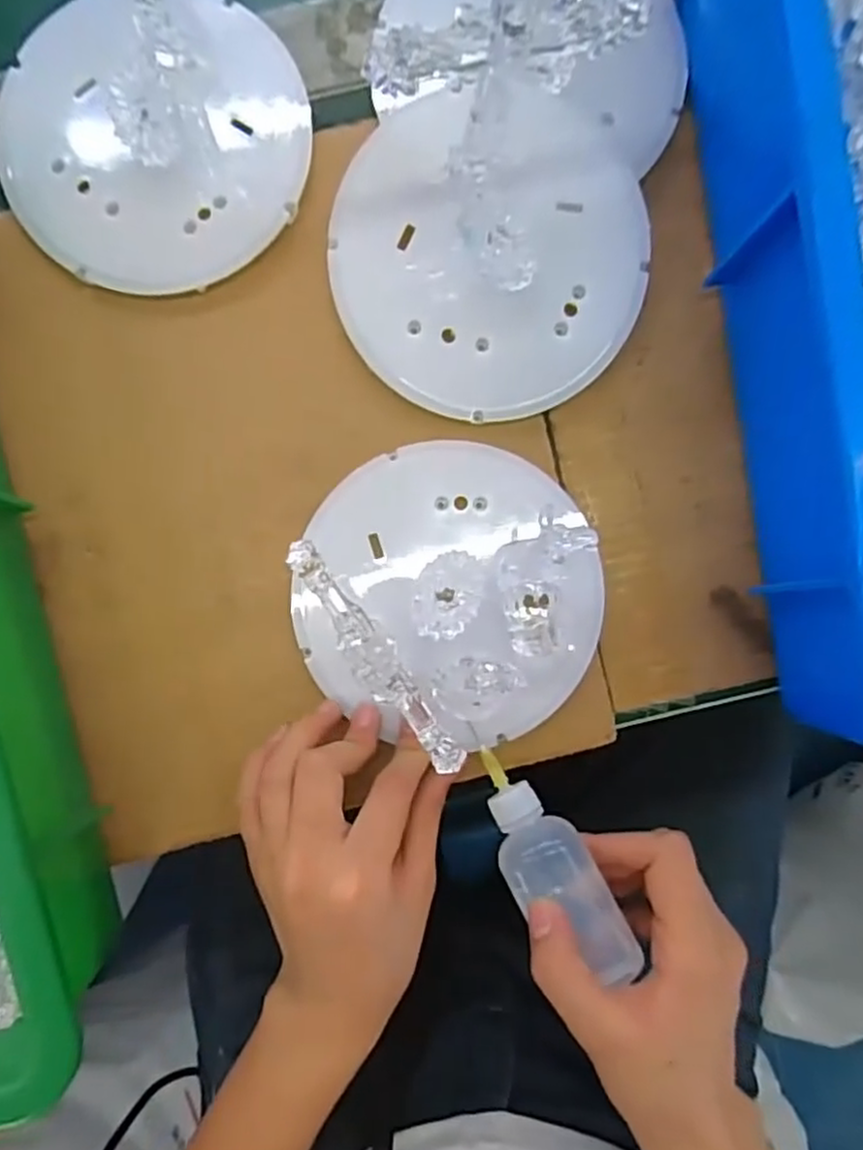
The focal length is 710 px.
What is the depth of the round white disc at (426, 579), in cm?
29.8
